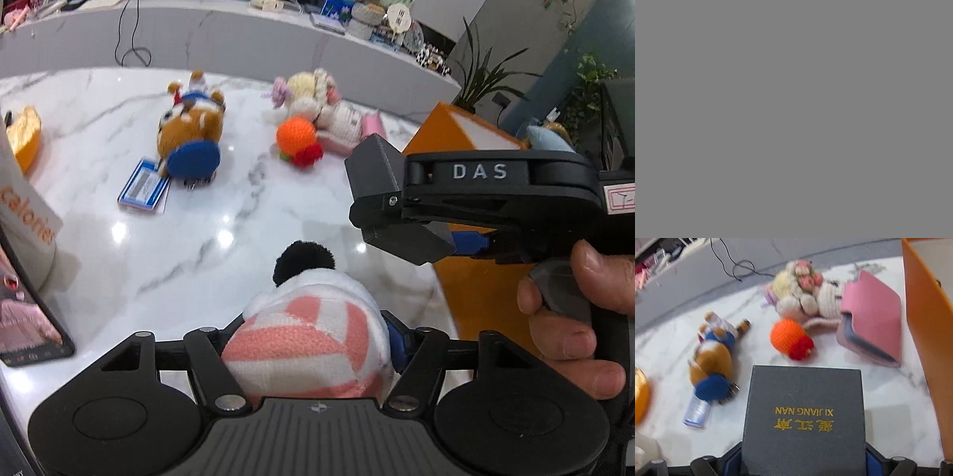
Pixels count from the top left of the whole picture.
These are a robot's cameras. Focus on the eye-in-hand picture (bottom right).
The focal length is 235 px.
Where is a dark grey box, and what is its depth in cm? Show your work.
Pixel: (805, 417)
Edges: (744, 423), (865, 428)
Apparent size = √((865 - 744)² + (428 - 423)²) = 121 px
Real size ≈ 6.3 cm
Distance = focal length · real size / apparent size = 235 · 6.3 / 121 = 12.2 cm
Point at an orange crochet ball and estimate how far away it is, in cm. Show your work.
Pixel: (786, 335)
Edges: (772, 327), (811, 352)
Apparent size = √((811 - 772)² + (352 - 327)²) = 46 px
Real size ≈ 5.4 cm
Distance = focal length · real size / apparent size = 235 · 5.4 / 46 = 27.6 cm
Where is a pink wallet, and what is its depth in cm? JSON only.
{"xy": [871, 321], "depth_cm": 22.0}
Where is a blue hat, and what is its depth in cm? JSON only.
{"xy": [712, 388], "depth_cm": 26.7}
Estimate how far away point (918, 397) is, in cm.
21.5
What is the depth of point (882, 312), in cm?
23.4
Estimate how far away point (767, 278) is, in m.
1.138
